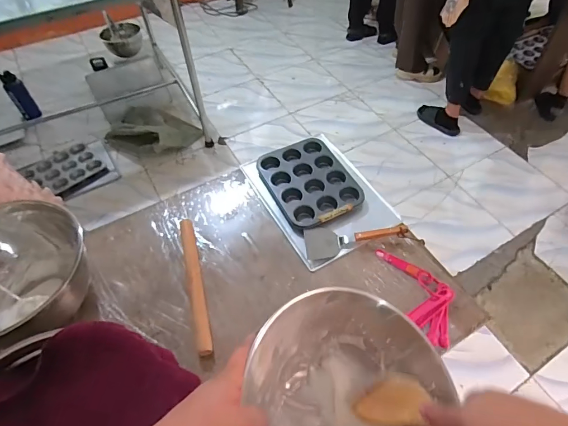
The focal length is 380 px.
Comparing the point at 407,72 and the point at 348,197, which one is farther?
the point at 407,72

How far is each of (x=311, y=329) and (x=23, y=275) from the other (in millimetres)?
650

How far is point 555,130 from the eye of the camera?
6.169ft

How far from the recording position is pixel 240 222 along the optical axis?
875mm

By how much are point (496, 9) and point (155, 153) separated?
1.578 m

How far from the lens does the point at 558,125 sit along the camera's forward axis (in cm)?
186.7

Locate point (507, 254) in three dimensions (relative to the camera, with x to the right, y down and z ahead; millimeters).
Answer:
(888, 166, 1442)

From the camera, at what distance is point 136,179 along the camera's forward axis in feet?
5.776

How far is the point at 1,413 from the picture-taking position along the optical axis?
1.813 feet

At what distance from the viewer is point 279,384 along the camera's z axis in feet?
1.422

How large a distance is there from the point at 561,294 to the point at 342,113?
1.273 meters

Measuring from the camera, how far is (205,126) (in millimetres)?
1893

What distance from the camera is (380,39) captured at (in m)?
2.383

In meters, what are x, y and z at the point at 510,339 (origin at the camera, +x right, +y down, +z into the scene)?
(0.787, 0.441, 1.262)

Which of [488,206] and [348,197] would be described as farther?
[488,206]

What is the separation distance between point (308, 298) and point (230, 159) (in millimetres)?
1517

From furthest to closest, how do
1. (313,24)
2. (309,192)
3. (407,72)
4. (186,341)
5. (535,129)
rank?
(313,24)
(407,72)
(535,129)
(309,192)
(186,341)

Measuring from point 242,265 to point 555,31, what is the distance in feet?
6.123

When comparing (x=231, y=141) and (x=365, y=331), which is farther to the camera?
(x=231, y=141)

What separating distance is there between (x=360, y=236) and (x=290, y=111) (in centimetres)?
135.9

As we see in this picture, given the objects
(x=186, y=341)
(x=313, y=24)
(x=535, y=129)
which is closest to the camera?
(x=186, y=341)

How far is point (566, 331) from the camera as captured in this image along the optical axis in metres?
1.255

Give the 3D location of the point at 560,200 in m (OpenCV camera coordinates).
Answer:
(1.242, -0.054, 1.611)
